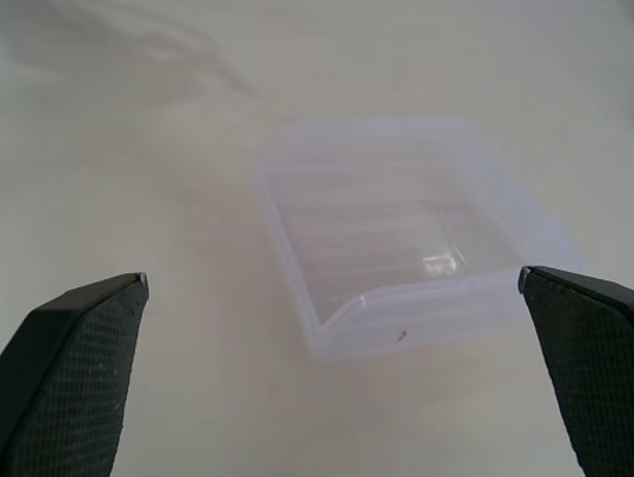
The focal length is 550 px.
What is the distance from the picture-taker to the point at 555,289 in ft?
0.31

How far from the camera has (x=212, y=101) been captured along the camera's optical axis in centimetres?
34.5

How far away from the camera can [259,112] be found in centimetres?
34.6

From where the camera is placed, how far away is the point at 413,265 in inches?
10.82

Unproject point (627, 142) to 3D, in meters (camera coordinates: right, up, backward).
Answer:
(0.234, 0.072, -0.422)

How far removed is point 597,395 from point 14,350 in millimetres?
79

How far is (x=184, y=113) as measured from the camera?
1.084 feet

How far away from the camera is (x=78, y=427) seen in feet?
0.23

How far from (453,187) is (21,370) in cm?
29.4

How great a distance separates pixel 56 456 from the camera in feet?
0.21

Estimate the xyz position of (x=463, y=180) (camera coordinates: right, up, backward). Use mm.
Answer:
(88, 35, -336)

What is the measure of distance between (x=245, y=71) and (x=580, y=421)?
33.8cm

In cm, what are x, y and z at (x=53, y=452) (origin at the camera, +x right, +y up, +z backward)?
(-3.1, -2.5, -6.2)

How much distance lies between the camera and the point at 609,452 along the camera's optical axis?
0.251ft

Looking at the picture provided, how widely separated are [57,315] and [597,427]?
0.251 ft

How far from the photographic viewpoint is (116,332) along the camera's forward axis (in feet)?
0.28

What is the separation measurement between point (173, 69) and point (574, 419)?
0.34m
